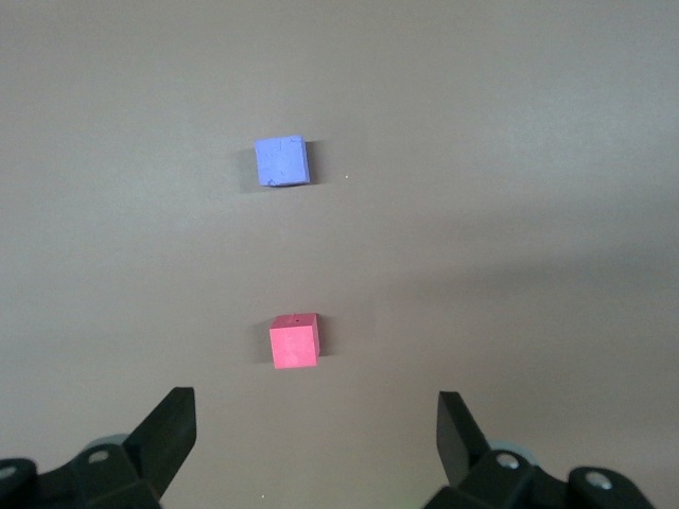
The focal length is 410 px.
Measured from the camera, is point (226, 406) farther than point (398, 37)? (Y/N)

Y

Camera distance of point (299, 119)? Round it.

58 cm

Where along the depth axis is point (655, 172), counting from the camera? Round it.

58 cm

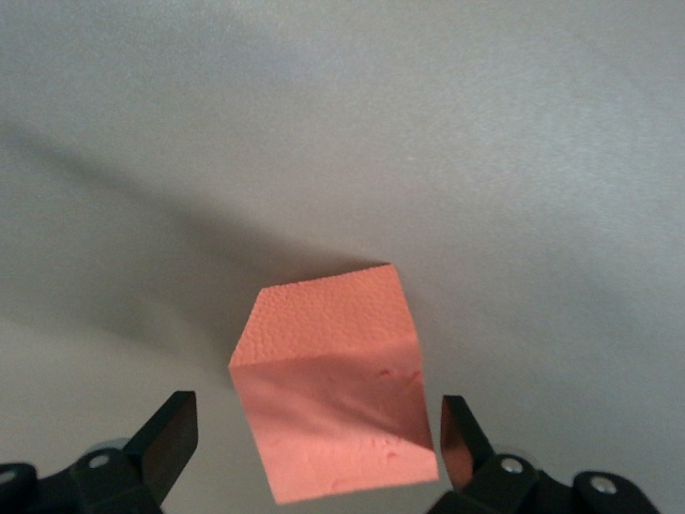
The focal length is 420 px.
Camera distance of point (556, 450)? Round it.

21 cm

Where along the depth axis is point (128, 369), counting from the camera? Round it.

19 cm

